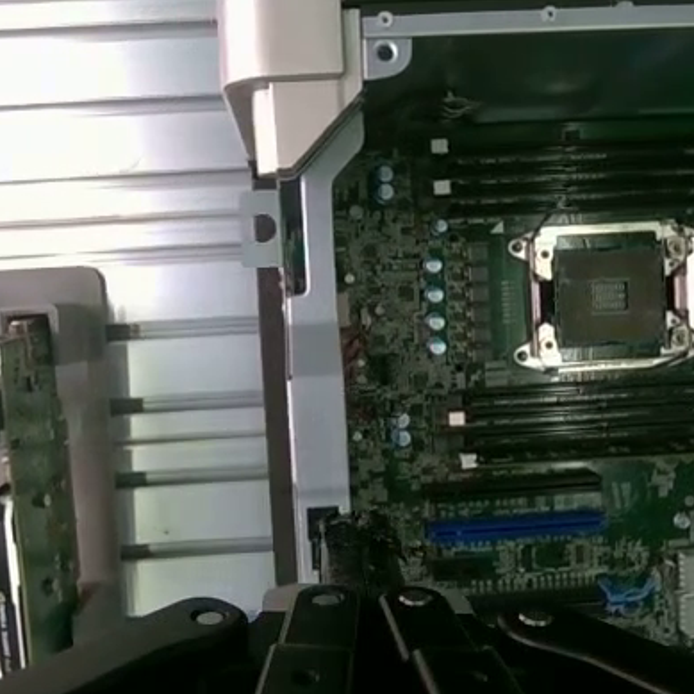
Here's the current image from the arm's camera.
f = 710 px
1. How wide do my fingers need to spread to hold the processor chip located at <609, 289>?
5.8 cm
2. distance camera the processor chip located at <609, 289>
36.1 cm
